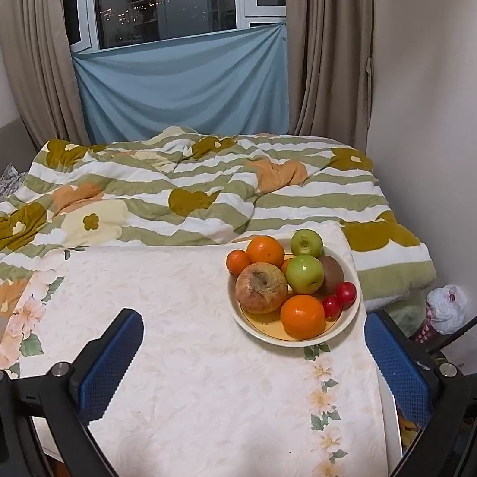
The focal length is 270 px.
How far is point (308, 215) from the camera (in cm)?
83.4
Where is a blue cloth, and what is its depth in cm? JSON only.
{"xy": [223, 84], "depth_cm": 135.5}
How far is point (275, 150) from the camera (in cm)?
117.4
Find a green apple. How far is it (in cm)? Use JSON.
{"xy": [305, 269], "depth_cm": 34.7}
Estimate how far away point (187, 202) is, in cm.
84.9
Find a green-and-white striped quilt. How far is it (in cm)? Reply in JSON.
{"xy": [317, 185], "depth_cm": 95.1}
